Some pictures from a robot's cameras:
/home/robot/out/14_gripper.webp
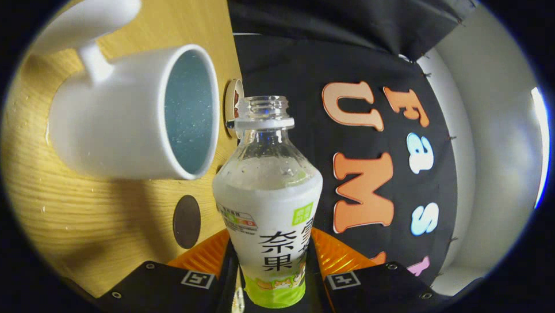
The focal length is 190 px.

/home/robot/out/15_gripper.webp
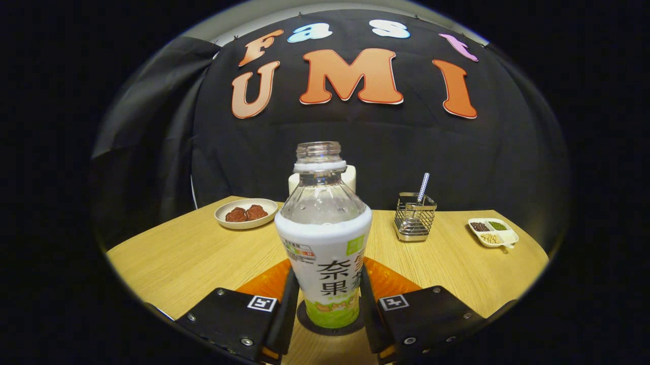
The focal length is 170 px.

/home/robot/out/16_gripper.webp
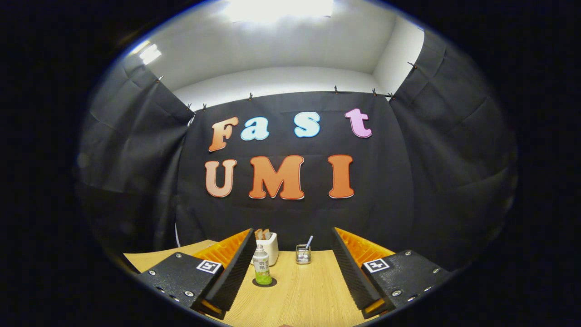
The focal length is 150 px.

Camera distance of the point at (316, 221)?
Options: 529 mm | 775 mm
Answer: 775 mm
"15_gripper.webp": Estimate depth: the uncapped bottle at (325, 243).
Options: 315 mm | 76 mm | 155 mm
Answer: 76 mm
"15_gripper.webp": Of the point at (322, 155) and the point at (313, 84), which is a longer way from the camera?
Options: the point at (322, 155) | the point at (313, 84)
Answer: the point at (313, 84)
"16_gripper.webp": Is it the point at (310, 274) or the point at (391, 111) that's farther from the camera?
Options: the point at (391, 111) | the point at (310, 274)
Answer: the point at (391, 111)
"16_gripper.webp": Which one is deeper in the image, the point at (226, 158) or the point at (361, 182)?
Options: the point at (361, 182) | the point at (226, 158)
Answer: the point at (226, 158)
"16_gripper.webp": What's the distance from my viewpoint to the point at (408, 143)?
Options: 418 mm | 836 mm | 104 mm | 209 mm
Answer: 836 mm
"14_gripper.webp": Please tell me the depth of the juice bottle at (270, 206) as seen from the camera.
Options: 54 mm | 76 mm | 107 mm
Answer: 76 mm
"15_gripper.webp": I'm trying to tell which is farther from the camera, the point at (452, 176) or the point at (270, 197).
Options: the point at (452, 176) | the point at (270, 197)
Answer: the point at (270, 197)
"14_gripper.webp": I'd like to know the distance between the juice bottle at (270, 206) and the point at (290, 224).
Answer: 17 mm
